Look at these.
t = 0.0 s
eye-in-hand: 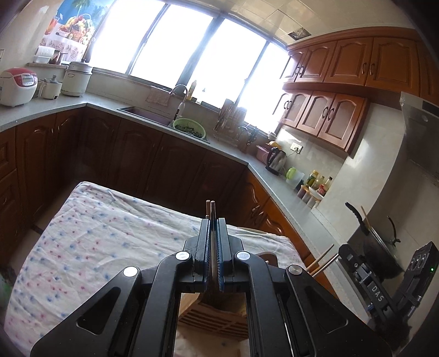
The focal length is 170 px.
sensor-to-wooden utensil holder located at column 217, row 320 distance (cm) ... 17.8
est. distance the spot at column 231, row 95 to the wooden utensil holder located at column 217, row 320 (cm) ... 202.2
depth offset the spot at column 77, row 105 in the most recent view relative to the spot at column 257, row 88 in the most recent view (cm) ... -95.6
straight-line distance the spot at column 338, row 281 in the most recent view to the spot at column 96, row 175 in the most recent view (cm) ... 174.6
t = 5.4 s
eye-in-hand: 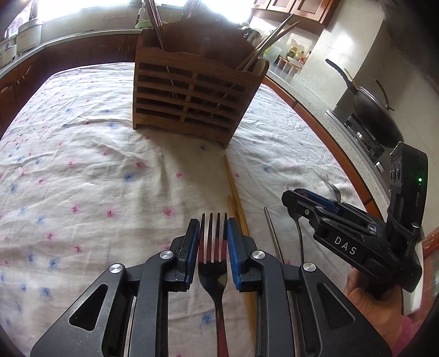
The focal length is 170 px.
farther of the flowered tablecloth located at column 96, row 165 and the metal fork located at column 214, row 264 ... flowered tablecloth
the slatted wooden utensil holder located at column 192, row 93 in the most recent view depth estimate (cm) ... 18.0
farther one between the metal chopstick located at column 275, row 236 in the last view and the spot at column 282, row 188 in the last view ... spot at column 282, row 188 in the last view
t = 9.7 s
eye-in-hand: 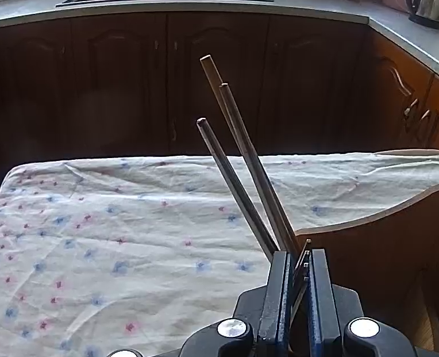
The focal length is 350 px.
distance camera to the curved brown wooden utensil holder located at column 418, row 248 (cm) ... 15.2
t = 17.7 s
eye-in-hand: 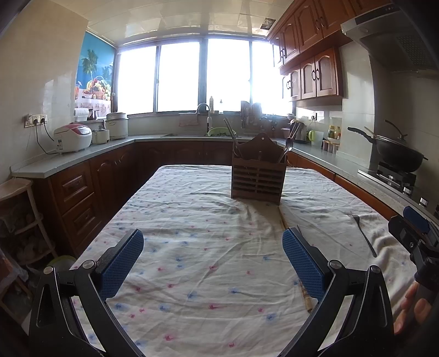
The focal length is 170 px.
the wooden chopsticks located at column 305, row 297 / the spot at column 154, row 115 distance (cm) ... 232.4
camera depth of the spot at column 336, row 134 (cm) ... 119.5
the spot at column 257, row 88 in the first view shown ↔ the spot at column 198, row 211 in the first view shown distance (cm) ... 158.7
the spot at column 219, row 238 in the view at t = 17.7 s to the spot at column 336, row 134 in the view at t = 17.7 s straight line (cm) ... 152.8
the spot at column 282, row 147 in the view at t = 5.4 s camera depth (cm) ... 30.7
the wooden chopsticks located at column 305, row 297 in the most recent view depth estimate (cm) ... 16.7
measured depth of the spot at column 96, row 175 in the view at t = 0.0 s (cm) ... 124.5
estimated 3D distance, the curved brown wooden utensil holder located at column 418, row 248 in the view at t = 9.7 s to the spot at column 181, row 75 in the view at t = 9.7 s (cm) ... 119.7
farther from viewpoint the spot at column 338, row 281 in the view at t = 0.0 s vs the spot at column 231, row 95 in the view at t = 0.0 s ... spot at column 231, row 95 in the view at t = 0.0 s
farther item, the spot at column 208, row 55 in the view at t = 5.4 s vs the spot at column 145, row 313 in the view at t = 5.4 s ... spot at column 208, row 55 in the view at t = 5.4 s
